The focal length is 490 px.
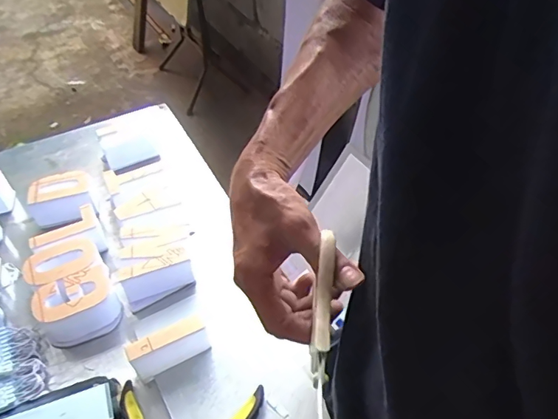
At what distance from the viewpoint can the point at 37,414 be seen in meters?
0.474

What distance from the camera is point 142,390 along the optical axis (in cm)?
49.9

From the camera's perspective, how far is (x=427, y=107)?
240 millimetres

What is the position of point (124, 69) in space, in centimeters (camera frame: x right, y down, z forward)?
(-81.1, -73.2, 259.6)

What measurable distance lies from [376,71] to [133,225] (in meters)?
0.345

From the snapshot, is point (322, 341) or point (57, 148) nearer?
point (322, 341)

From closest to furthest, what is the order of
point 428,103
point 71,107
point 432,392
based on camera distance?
1. point 428,103
2. point 432,392
3. point 71,107

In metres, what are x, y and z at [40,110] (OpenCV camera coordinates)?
(-1.117, -0.462, 2.303)

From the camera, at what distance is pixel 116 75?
2557 mm

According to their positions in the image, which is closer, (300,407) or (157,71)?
(300,407)

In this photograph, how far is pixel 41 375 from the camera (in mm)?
507

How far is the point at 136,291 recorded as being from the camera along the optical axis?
0.562m

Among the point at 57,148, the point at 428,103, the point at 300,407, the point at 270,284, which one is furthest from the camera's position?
the point at 57,148

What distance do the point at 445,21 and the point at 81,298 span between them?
45.7 cm

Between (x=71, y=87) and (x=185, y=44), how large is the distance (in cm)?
60.8

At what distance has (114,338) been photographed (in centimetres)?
54.6

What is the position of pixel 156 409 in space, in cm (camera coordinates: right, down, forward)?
(-12.3, 20.1, 48.4)

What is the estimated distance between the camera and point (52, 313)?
519 mm

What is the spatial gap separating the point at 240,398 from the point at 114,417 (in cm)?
12.6

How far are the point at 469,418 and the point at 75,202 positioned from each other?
0.569 meters

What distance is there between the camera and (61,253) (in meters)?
0.583

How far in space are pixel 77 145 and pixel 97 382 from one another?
447mm

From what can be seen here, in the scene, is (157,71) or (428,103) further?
(157,71)
